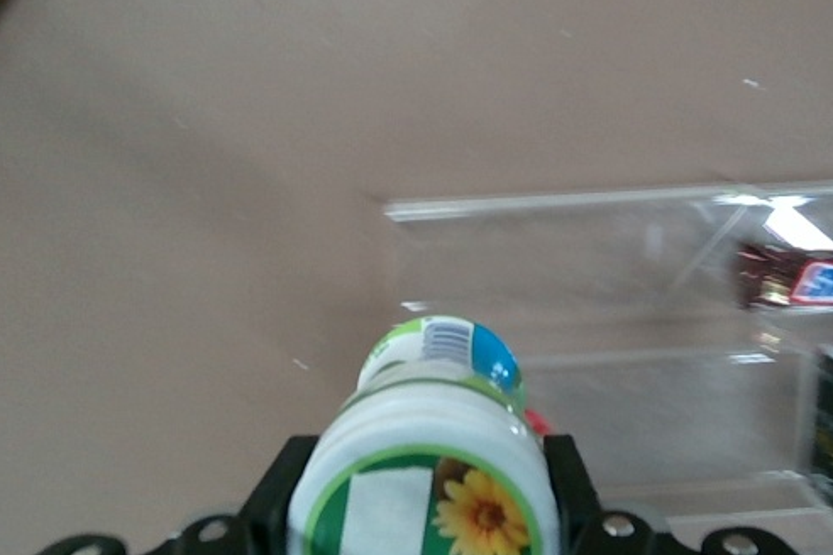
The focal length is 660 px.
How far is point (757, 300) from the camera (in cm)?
39.6
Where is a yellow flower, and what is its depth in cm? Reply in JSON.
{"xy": [479, 516], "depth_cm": 12.1}
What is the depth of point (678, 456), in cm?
44.9
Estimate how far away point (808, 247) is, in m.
0.430
